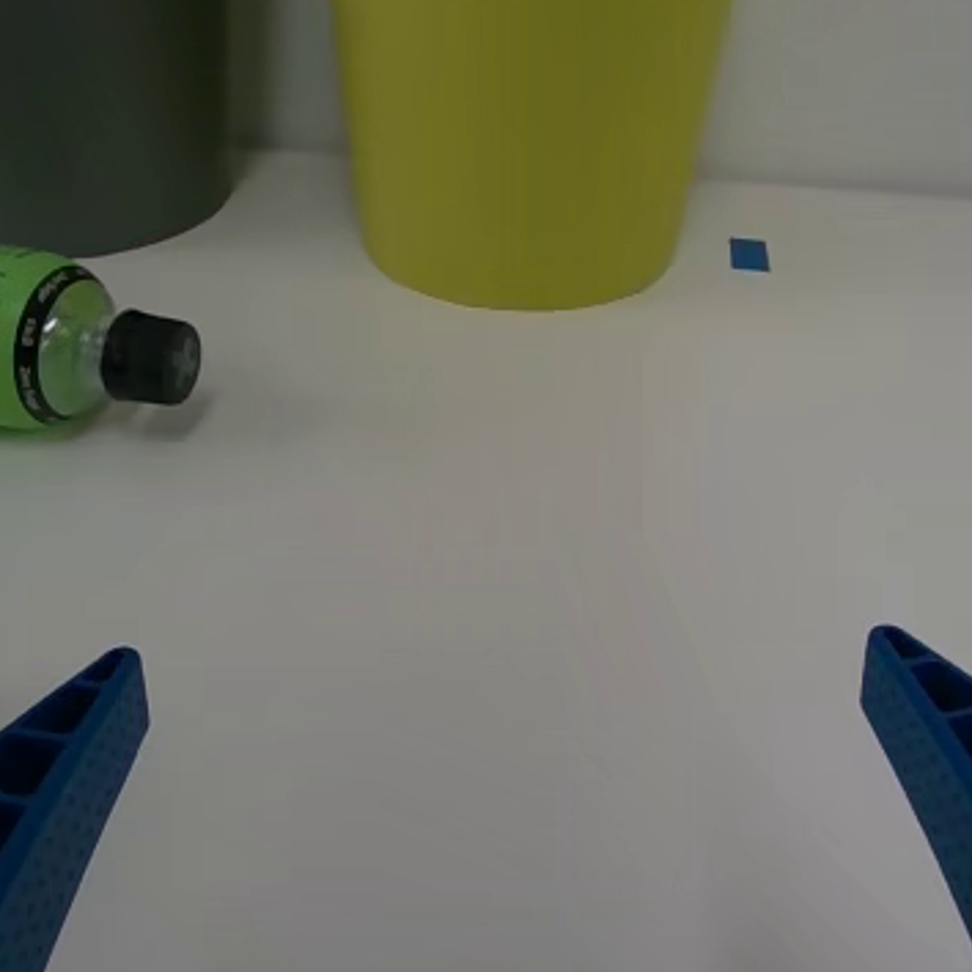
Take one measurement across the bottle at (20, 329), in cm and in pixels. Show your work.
Physical size ≈ 6.1 cm
Endpoints: (7, 427), (32, 251)
Size in the image = √((32 - 7)² + (427 - 251)²) = 178 px
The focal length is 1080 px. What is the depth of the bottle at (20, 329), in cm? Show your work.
Depth = focal length · physical size / size in the image = 1080 · 6.1 / 178 = 37.0 cm
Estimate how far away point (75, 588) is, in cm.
32.1
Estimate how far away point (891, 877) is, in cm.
25.0
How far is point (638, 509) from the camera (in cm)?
36.6
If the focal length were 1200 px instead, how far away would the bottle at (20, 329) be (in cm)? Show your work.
Depth = focal length · physical size / size in the image = 1200 · 6.1 / 178 = 41.1 cm
